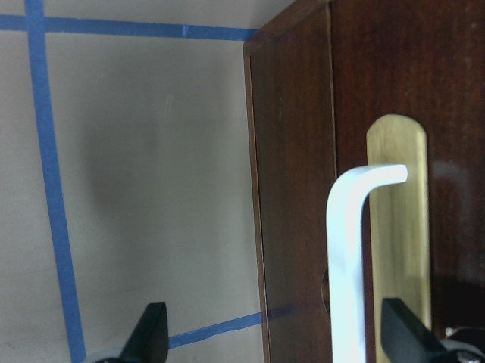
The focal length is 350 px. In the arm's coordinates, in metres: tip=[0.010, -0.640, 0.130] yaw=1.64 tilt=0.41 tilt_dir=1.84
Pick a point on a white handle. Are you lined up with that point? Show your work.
White handle: pixel (349, 192)
Spot straight below the gripper: (197, 250)
Gap right in the picture ≈ 0.018 m
Gap up in the picture ≈ 0.054 m
Picture right, in the arm's axes = (cos(yaw), sin(yaw)) = (cos(1.64), sin(1.64)) = (-0.069, 0.998)
Picture up, in the arm's axes = (-sin(yaw), cos(yaw)) = (-0.998, -0.069)
Move = gap right · picture right + gap up · picture up = 0.018 · (-0.069, 0.998) + 0.054 · (-0.998, -0.069) = (-0.055, 0.014) m
Goal = tip + move = (0.010, -0.640) + (-0.055, 0.014) = (-0.045, -0.626) m
Length of the move = √((-0.055)² + 0.014²) = 0.057 m
Lined up (within 0.02 m)? 0.057 ≥ 0.02, so no
